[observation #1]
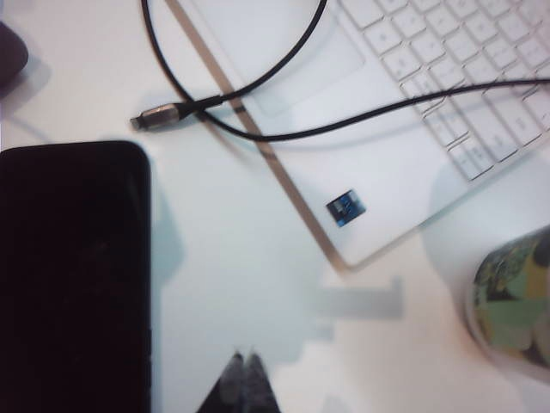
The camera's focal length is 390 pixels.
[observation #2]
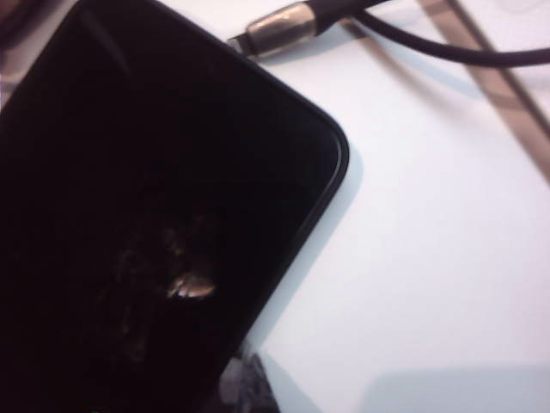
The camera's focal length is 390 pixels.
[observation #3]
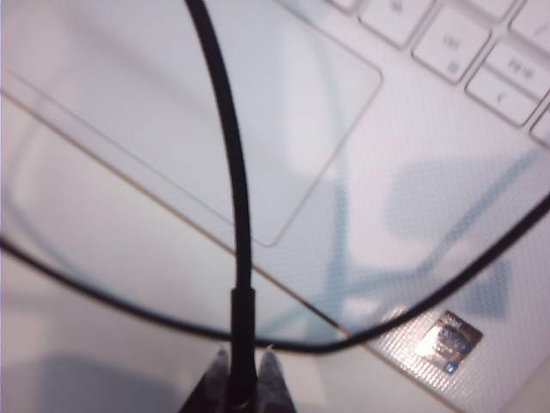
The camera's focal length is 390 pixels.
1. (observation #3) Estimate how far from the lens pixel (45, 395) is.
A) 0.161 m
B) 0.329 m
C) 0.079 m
A) 0.161 m
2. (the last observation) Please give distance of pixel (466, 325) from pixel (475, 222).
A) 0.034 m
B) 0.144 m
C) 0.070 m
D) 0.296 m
A) 0.034 m
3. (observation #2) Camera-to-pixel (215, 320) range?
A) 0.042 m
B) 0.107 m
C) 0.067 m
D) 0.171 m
B) 0.107 m
